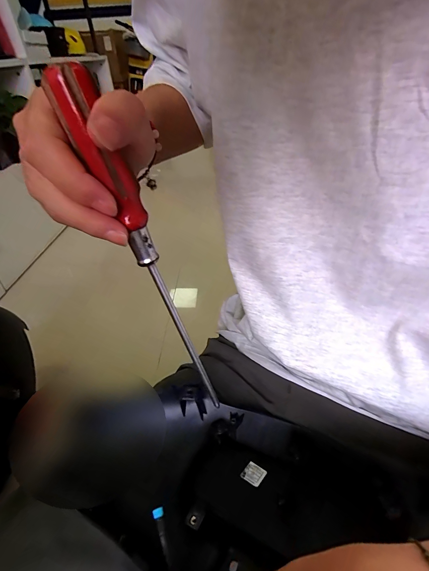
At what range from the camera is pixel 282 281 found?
0.235 m

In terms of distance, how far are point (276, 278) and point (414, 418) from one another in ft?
0.451

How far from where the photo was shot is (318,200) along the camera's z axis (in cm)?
20.2

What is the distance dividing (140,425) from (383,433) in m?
0.232

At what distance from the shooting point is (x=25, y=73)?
56.46 inches

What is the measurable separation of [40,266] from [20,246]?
0.461ft

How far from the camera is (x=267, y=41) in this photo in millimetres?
178

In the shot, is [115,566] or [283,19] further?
[115,566]

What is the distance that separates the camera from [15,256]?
138.3 centimetres

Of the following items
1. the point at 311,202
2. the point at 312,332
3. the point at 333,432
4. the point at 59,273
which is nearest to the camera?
the point at 311,202

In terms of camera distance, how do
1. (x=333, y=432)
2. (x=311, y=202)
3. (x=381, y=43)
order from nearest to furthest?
(x=381, y=43) < (x=311, y=202) < (x=333, y=432)

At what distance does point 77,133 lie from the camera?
0.508 feet

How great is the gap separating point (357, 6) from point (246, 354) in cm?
29.5

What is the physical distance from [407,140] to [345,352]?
14.7cm

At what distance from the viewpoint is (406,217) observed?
164mm

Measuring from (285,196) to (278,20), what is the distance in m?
0.099

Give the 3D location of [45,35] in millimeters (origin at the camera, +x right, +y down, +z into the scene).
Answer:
(-862, -1277, 1562)

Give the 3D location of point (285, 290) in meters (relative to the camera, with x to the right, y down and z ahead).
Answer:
(0.056, 0.004, 0.237)

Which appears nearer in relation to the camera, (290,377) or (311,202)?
(311,202)

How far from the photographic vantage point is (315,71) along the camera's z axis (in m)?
0.164

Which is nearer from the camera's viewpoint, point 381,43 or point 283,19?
point 381,43

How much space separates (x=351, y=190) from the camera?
180 mm

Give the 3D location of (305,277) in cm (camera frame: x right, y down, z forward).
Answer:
(7.0, -0.6, 23.1)
